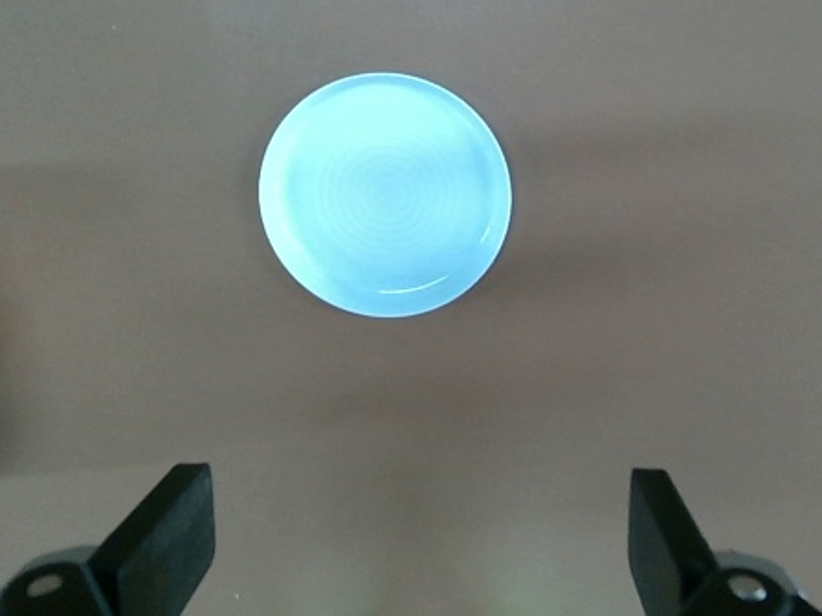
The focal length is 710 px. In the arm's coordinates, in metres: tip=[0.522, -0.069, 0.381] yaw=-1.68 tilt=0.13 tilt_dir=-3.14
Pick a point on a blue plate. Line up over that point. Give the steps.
Blue plate: pixel (384, 195)
Where the gripper would land: (448, 183)
Offset right in the picture ≈ -0.048 m
Offset up in the picture ≈ -0.008 m
Picture right, in the arm's axes = (cos(yaw), sin(yaw)) = (cos(-1.68), sin(-1.68)) = (-0.109, -0.994)
Picture up, in the arm's axes = (-sin(yaw), cos(yaw)) = (0.994, -0.109)
Move = offset right · picture right + offset up · picture up = -0.048 · (-0.109, -0.994) + (-0.008) · (0.994, -0.109) = (-0.003, 0.049) m
Goal = tip + move = (0.522, -0.069) + (-0.003, 0.049) = (0.519, -0.020) m
Distance to move = √((-0.003)² + 0.049²) = 0.049 m
Lined up to begin with (within 0.02 m)? 0.049 ≥ 0.02, so no
